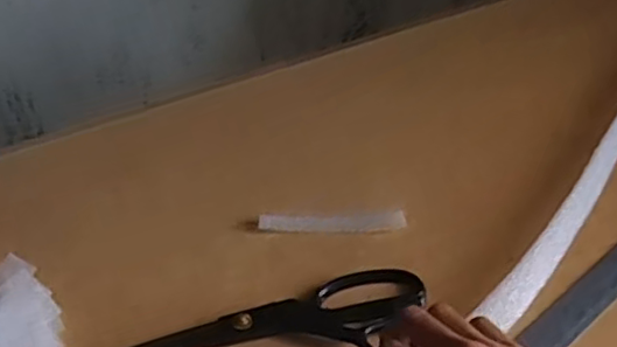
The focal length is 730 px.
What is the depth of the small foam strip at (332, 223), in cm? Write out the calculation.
Edge pixels: (256, 225), (406, 220)
Physical size: about 11.6 cm
Apparent size = sqrt((406 - 256)^2 + (225 - 220)^2) = 150 px
Distance = focal length * physical size / apparent size = 730 * 11.6 / 150 = 56.5 cm
